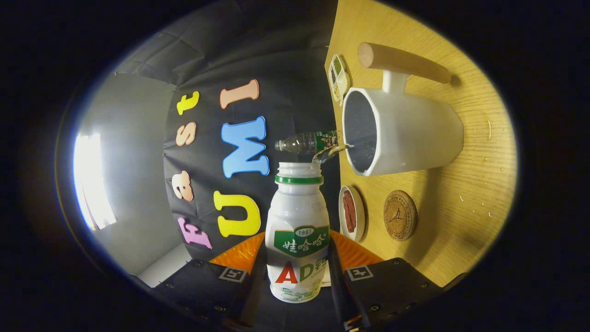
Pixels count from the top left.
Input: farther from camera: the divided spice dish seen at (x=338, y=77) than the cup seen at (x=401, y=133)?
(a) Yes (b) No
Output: (a)
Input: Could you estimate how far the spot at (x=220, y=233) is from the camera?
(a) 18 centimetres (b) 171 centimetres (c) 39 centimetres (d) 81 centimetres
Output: (d)
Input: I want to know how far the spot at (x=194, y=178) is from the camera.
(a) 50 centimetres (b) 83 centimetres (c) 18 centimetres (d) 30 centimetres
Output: (b)
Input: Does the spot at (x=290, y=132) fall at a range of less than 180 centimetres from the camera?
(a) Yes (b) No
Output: (a)
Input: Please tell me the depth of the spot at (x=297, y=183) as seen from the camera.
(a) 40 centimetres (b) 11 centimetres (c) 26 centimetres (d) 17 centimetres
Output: (b)
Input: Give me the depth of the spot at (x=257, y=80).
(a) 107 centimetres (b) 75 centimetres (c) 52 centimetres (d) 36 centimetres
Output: (b)
